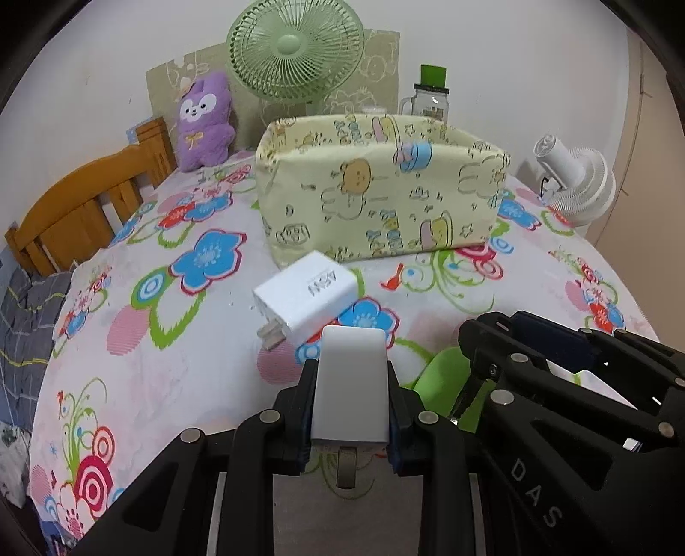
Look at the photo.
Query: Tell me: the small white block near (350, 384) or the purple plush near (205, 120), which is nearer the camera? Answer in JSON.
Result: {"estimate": "small white block"}
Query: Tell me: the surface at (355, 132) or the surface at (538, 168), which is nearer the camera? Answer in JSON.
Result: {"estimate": "surface at (355, 132)"}
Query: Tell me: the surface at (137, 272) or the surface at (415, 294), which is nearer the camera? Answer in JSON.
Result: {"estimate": "surface at (415, 294)"}
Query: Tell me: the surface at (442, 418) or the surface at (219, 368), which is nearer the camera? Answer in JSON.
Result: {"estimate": "surface at (442, 418)"}
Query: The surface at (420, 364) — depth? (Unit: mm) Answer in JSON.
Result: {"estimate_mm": 154}
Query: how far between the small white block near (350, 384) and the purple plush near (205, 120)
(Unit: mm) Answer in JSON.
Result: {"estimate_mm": 557}
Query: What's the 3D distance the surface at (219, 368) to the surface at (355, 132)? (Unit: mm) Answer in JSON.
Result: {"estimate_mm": 275}
